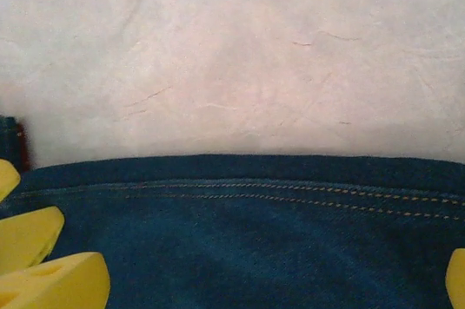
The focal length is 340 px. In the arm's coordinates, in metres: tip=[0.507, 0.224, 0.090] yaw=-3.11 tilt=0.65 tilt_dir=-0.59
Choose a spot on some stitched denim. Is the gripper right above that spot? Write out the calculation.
Stitched denim: pixel (231, 252)
Spot straight below the gripper: (349, 212)
Gap right in the picture ≈ -0.060 m
Gap up in the picture ≈ -0.029 m
Picture right, in the arm's axes = (cos(yaw), sin(yaw)) = (cos(-3.11), sin(-3.11)) = (-1.000, -0.032)
Picture up, in the arm's axes = (-sin(yaw), cos(yaw)) = (0.032, -1.000)
Move = gap right * picture right + gap up * picture up = -0.060 * (-1.000, -0.032) + (-0.029) * (0.032, -1.000) = (0.059, 0.031) m
Goal = tip + move = (0.507, 0.224) + (0.059, 0.031) = (0.566, 0.255) m
Distance to move = sqrt(0.059^2 + 0.031^2) = 0.067 m
Lined up (within 0.02 m)? 0.067 >= 0.02, so no
